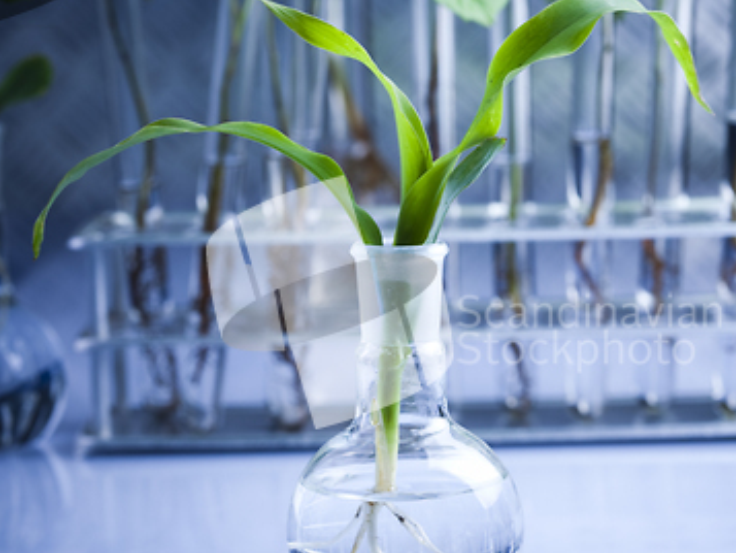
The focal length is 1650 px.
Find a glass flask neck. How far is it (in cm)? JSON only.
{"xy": [400, 335], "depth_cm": 58.3}
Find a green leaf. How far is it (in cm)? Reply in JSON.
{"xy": [236, 131], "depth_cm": 56.4}
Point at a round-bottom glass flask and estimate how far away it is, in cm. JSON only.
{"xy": [405, 477], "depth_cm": 59.1}
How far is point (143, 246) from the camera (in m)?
0.842
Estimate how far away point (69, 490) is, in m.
0.798
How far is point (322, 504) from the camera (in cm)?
59.3
